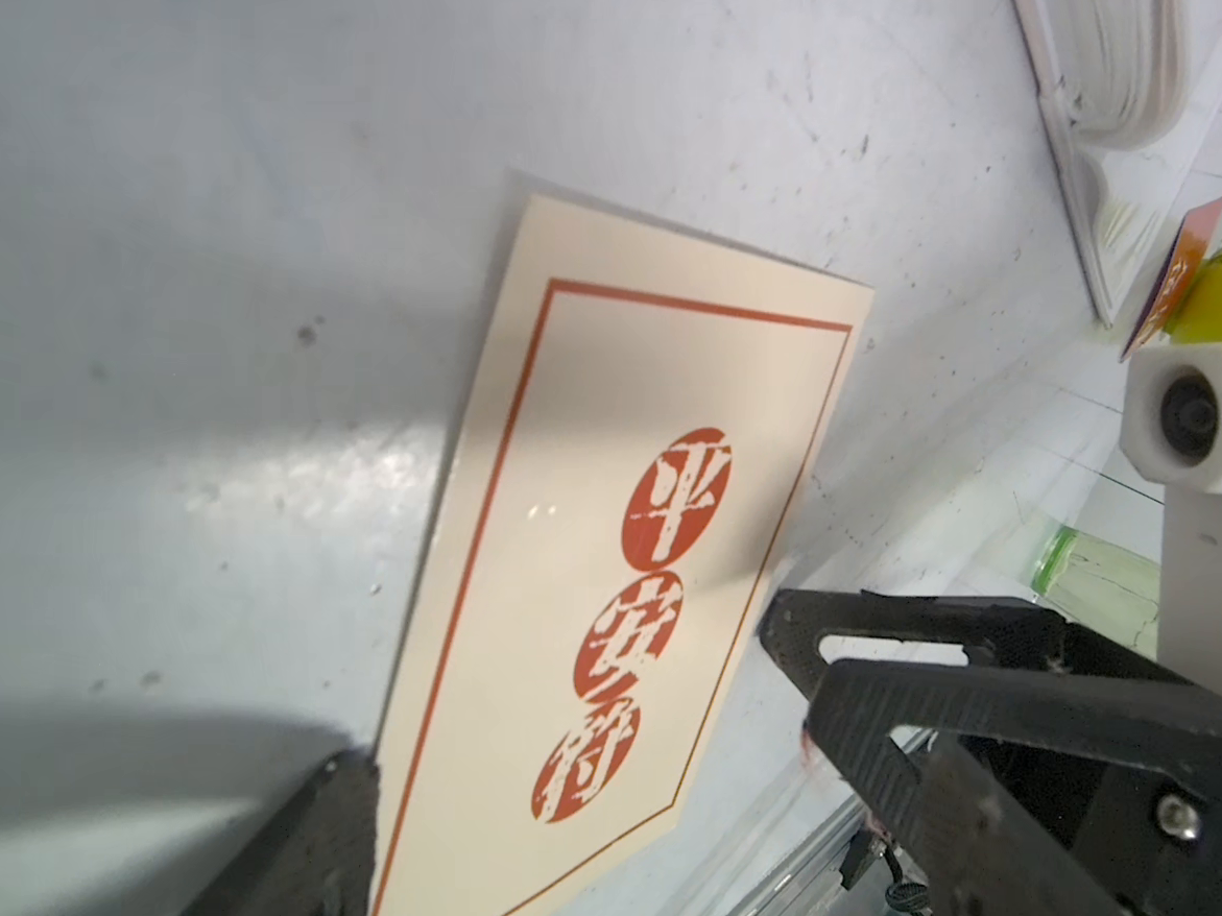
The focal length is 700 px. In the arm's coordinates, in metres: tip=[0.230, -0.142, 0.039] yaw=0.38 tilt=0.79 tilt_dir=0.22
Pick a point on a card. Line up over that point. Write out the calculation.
Card: pixel (668, 348)
Spot straight below the gripper: (504, 655)
Gap right in the image ≈ 0.035 m
Gap up in the image ≈ 0.038 m
Image right, in the arm's axes = (cos(yaw), sin(yaw)) = (cos(0.38), sin(0.38)) = (0.929, 0.371)
Image up, in the arm's axes = (-sin(yaw), cos(yaw)) = (-0.371, 0.929)
Move = gap right · image right + gap up · image up = 0.035 · (0.929, 0.371) + 0.038 · (-0.371, 0.929) = (0.018, 0.048) m
Target = tip + move = (0.230, -0.142) + (0.018, 0.048) = (0.248, -0.094) m
Distance to move = √(0.018² + 0.048²) = 0.051 m
Lined up to begin with (within 0.02 m)? 0.051 ≥ 0.02, so no
